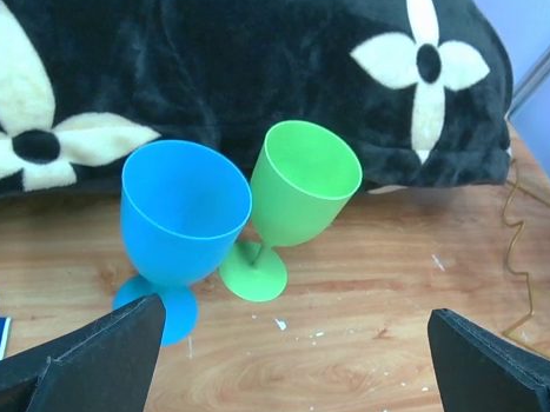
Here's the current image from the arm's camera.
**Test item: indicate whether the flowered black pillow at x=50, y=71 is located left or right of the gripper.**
left

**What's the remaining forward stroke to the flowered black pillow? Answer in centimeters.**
21.7 centimeters

